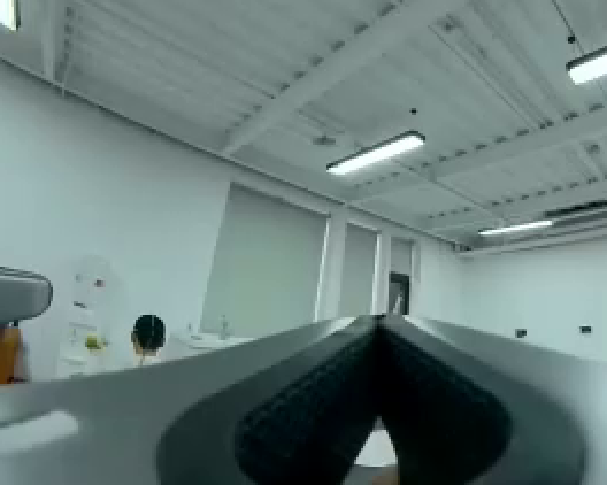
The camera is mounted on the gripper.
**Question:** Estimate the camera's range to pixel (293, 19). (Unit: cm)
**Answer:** Pixel (293, 19) sits about 194.1 cm away.

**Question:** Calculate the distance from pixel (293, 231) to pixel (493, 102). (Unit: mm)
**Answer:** approx 2976 mm

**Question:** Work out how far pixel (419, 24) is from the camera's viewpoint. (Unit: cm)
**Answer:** Maybe 154.1 cm.

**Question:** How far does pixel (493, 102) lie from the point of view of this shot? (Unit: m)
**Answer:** Looks like 2.367 m.

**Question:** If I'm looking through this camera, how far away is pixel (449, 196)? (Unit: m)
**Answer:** 4.557 m, roughly.

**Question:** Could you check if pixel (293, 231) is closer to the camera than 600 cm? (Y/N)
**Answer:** Y.

